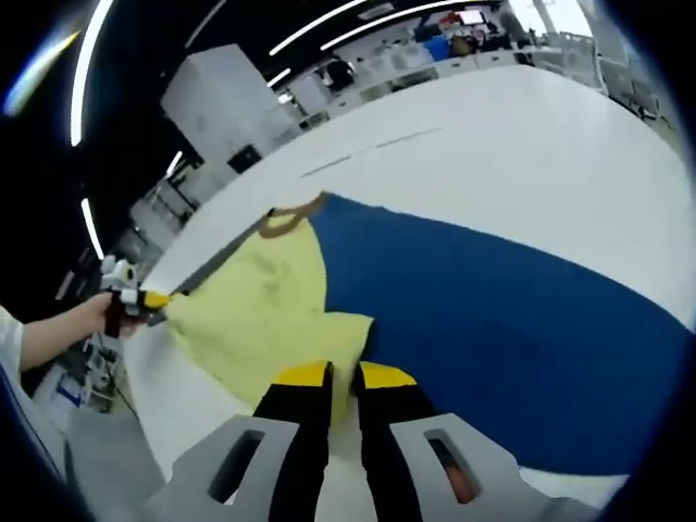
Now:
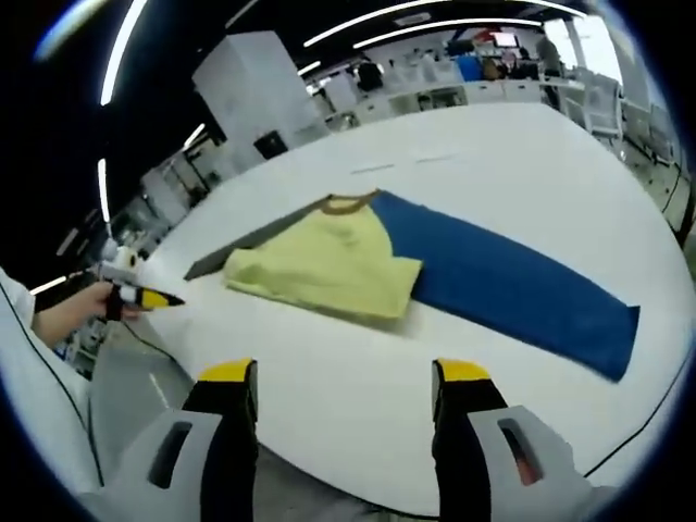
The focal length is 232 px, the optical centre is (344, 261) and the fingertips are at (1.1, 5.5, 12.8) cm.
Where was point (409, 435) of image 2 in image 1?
out of view
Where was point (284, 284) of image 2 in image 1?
[203, 347]
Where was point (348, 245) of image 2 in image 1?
[270, 287]
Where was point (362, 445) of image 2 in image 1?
out of view
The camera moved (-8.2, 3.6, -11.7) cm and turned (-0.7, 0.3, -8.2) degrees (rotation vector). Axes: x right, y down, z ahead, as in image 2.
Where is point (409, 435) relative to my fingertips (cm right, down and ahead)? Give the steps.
In image 1: out of view, so can't triangulate
Estimated depth: about 14.1 cm
Right of the camera: about 5.2 cm
Down from the camera: about 13.9 cm
Offset = (right, down, depth) - fingertips = (5.2, 13.9, 14.1) - (1.1, 5.5, 12.8) = (4.1, 8.4, 1.3) cm
Between the fingers? no
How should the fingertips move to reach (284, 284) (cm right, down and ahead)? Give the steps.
In image 1: (203, 347)
Lens distortion: too large to triangulate
Estimated depth: about 32.0 cm
Right of the camera: about -8.5 cm
Down from the camera: about 3.2 cm
Offset = (right, down, depth) - fingertips = (-8.5, 3.2, 32.0) - (1.1, 5.5, 12.8) = (-9.6, -2.3, 19.2) cm
Between the fingers? no
